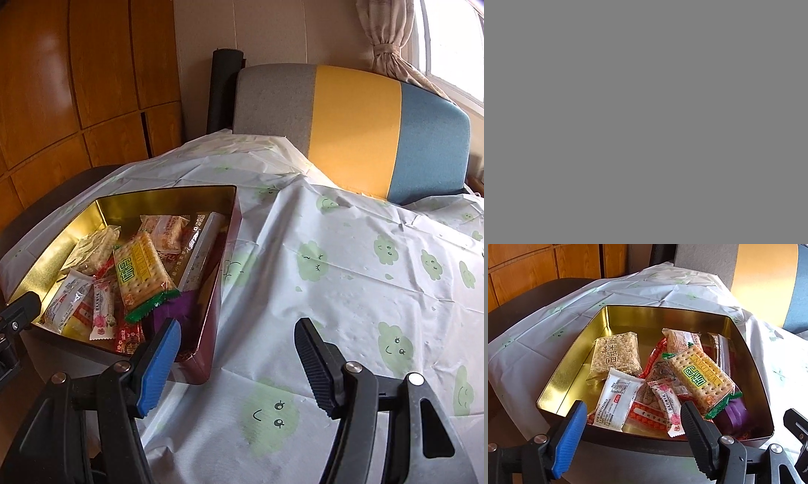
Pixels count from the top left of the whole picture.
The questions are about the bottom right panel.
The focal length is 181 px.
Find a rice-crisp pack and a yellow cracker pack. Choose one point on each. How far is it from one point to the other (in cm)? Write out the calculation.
Rice-crisp pack: pixel (615, 354), depth ≈ 28.5 cm
Yellow cracker pack: pixel (701, 376), depth ≈ 21.1 cm
Difference across the image ≈ 11.7 cm
Depth difference = 28.5 − 21.1 = 7.4 cm
Distance = √(difference across the image² + depth difference²) = √(11.7² + 7.4²) = 13.8 cm
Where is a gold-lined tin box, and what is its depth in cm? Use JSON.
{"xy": [576, 362], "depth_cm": 28.4}
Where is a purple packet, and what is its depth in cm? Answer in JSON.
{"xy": [734, 413], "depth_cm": 18.1}
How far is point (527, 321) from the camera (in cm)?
44.6
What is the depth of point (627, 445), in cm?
17.7
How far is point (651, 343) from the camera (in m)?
0.35
